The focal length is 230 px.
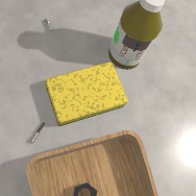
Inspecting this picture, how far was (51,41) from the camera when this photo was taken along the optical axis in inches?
15.92

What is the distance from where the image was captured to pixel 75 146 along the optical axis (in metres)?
0.305

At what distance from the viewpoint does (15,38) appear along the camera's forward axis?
1.297 ft

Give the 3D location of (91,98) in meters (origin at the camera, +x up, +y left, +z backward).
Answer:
(-0.001, 0.010, -0.352)

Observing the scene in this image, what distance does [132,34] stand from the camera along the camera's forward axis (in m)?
0.315

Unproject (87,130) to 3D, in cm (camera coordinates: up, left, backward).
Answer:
(-5.1, 1.7, -36.0)

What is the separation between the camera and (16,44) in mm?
392

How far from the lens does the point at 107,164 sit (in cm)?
34.5

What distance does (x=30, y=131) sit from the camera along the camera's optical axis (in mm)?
345

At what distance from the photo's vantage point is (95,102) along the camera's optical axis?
35.1cm

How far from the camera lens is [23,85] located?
36.8 centimetres
